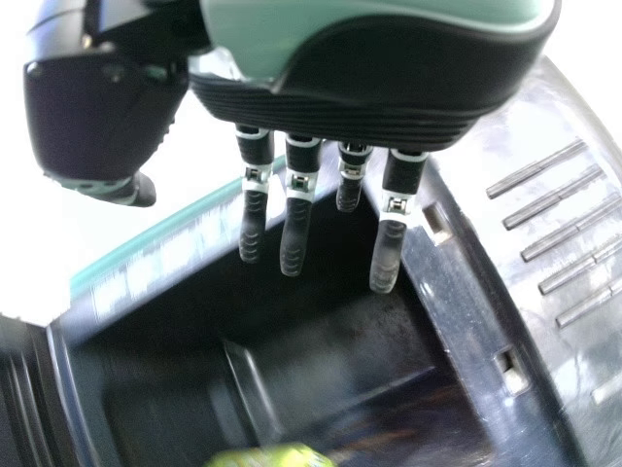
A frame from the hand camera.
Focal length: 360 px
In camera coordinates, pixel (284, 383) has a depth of 0.502 meters.
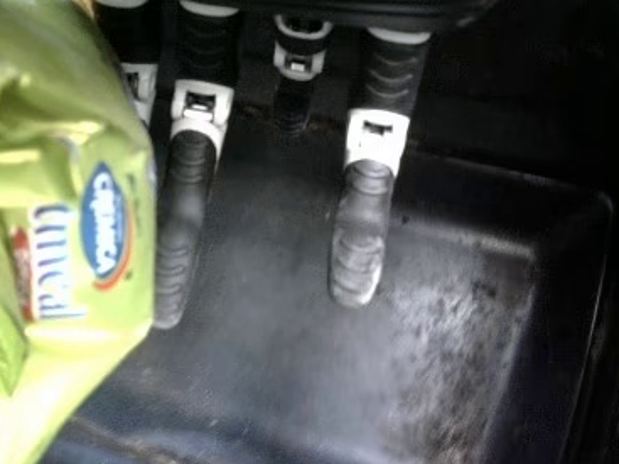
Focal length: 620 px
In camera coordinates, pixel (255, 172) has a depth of 0.356 meters.
